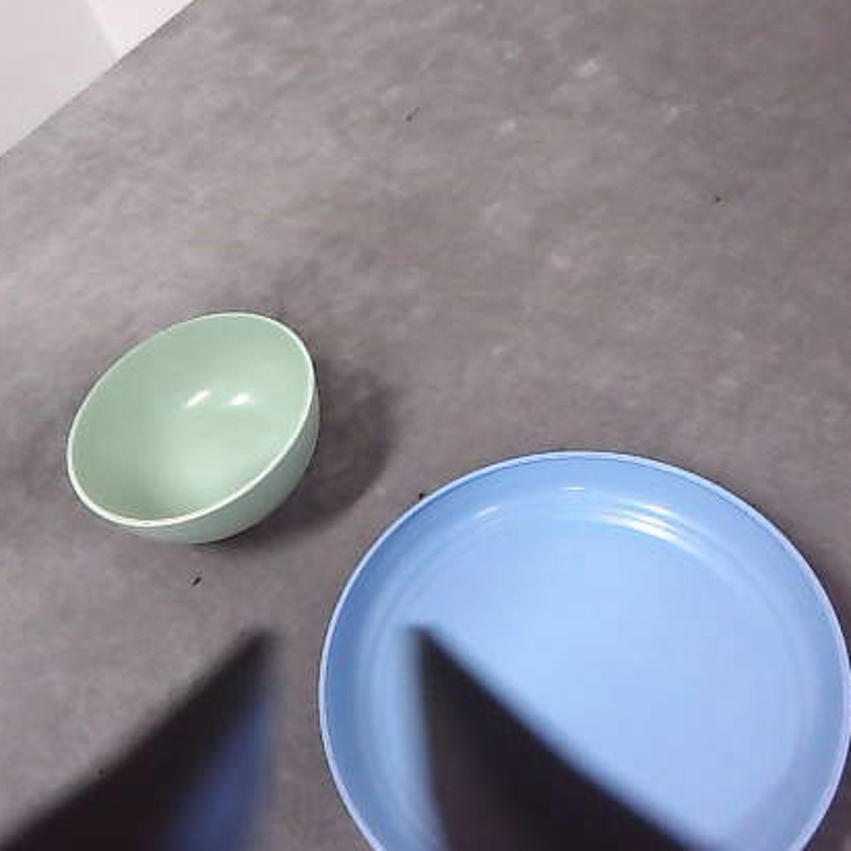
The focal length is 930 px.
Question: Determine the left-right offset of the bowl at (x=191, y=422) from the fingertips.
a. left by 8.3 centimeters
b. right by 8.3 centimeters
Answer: a

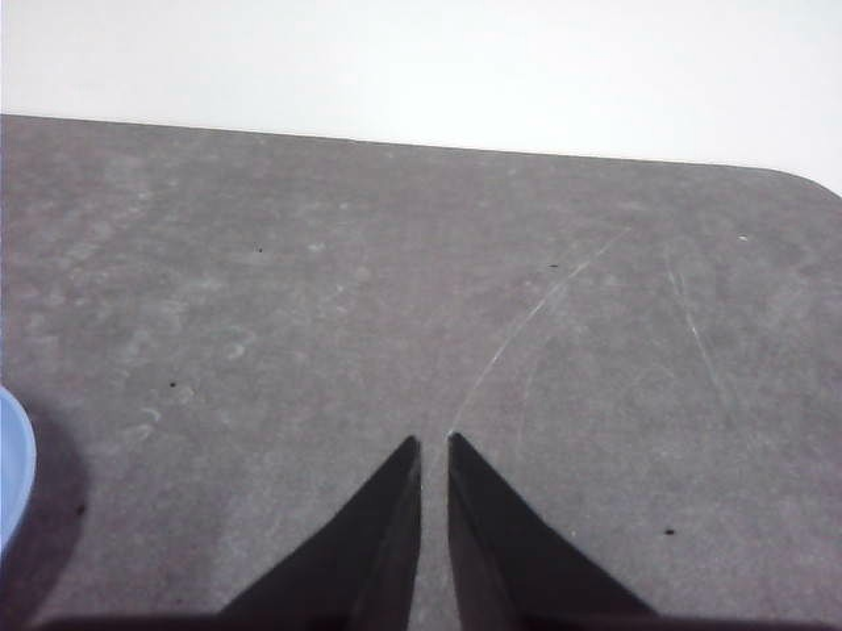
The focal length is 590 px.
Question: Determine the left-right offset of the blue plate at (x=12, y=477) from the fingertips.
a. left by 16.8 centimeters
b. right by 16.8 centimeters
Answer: a

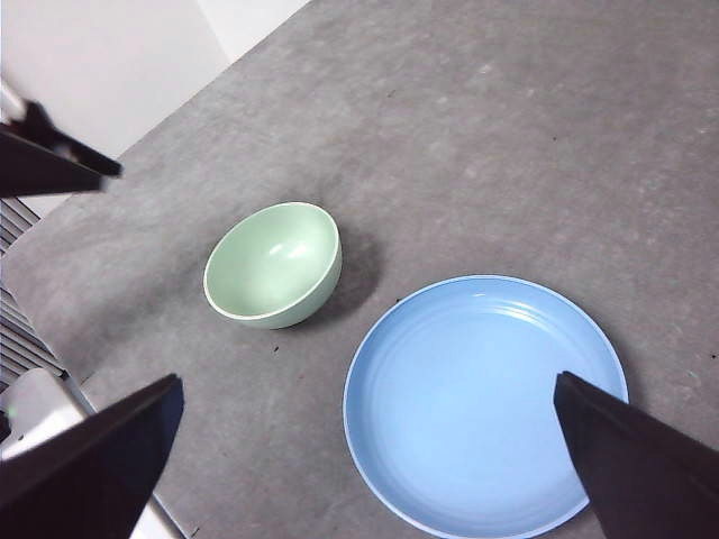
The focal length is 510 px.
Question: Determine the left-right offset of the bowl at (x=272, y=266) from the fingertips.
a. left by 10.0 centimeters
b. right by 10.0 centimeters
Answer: a

